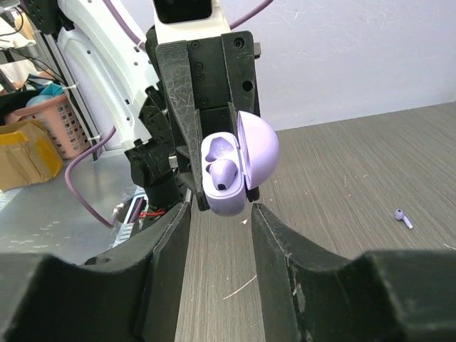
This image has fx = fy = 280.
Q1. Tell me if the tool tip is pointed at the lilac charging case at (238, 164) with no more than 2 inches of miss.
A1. Yes

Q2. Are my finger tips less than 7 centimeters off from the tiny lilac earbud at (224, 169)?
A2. Yes

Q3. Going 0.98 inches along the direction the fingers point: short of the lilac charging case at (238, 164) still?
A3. No

